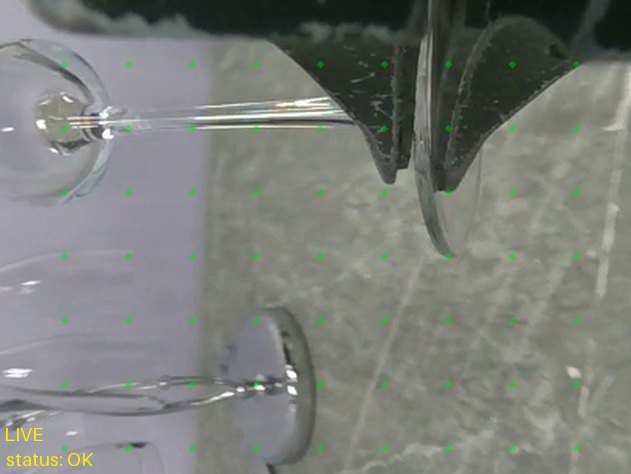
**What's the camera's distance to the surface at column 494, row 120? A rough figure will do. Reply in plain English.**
10 cm, roughly.

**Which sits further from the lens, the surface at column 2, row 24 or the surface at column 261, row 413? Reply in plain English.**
The farther one is the surface at column 2, row 24.

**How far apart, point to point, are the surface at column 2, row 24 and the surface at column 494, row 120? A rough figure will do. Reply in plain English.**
~78 cm

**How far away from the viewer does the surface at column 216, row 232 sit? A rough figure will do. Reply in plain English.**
Depth: 81 cm.

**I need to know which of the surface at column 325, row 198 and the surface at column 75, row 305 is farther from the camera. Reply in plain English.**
Probably the surface at column 75, row 305.

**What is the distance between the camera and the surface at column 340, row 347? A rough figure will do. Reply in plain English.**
Roughly 54 cm.

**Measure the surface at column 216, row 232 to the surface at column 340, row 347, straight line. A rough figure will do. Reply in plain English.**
I get 32 cm.

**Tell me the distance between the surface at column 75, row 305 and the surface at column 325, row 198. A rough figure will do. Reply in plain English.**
Somewhere around 42 cm.

